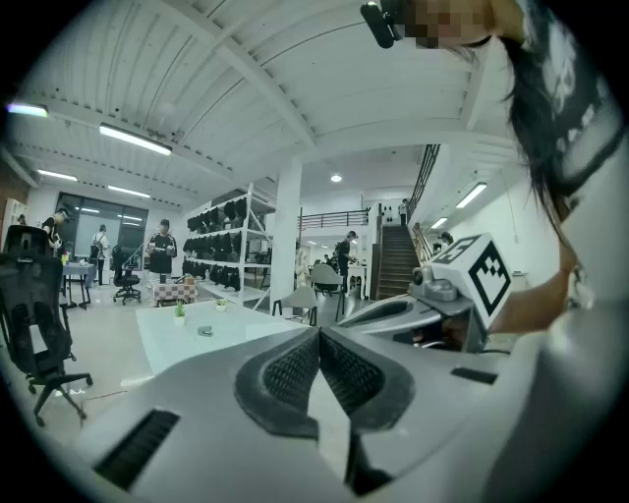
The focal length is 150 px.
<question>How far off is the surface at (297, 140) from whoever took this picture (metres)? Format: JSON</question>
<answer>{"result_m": 2.03}</answer>
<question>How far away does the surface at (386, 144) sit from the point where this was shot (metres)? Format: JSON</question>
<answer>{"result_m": 1.59}</answer>
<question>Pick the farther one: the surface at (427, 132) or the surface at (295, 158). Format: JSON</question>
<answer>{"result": "surface at (295, 158)"}</answer>
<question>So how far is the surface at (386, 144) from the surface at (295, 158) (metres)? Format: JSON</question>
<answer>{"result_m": 1.38}</answer>
